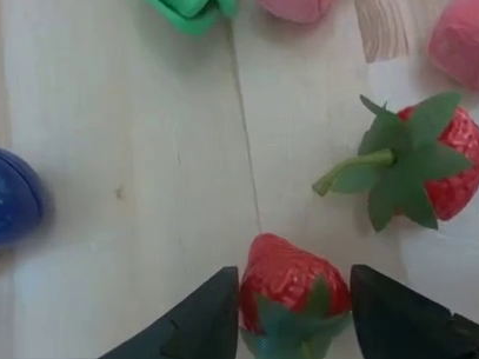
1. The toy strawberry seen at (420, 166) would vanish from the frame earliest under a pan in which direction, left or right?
left
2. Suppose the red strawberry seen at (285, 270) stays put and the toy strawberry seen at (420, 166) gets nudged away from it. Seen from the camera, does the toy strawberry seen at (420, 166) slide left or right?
right
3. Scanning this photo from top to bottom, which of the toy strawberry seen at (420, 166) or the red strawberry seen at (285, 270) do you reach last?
the red strawberry
